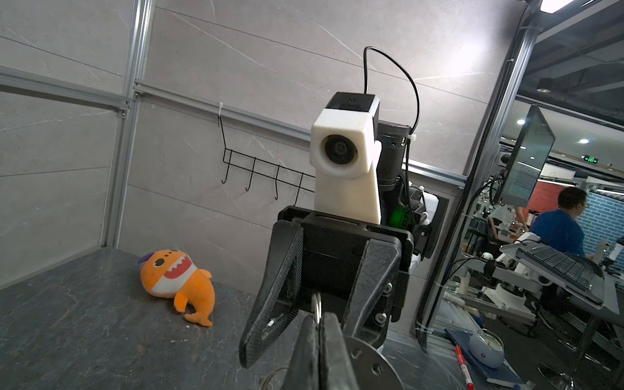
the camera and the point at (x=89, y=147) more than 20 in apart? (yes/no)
Yes

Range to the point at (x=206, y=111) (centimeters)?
76.6 cm

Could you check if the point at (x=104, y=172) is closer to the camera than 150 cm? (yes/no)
Yes

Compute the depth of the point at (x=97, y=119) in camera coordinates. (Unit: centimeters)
70.7 cm

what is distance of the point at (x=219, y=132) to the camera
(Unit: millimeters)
773 mm

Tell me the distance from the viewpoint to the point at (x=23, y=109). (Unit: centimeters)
54.4 cm

